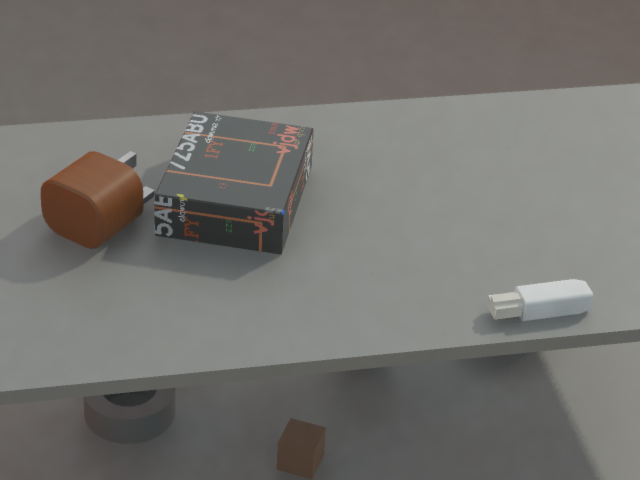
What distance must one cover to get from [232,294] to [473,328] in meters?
0.124

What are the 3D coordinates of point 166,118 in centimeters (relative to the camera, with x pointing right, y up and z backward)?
(-9.1, 7.2, -93.7)

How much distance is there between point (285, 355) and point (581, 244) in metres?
0.188

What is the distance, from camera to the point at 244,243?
834mm

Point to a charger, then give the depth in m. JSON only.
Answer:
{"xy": [94, 198], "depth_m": 0.810}

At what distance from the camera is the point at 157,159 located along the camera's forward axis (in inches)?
35.48

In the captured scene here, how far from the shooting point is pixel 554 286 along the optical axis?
803 mm

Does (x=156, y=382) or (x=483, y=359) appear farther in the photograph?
(x=483, y=359)

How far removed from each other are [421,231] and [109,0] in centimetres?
301.1

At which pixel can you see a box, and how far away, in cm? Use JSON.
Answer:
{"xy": [234, 182], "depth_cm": 83.8}

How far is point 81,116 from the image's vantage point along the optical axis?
3.344 meters

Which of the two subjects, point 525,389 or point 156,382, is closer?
point 156,382

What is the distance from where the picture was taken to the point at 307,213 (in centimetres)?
86.6

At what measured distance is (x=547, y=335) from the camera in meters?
0.791

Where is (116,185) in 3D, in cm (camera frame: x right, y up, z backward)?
(-10.6, 2.8, -82.2)

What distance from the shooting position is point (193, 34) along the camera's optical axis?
3.650 meters

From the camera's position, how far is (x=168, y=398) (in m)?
0.905

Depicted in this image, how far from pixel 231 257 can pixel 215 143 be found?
7.3 centimetres

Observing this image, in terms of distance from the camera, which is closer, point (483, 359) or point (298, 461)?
point (298, 461)
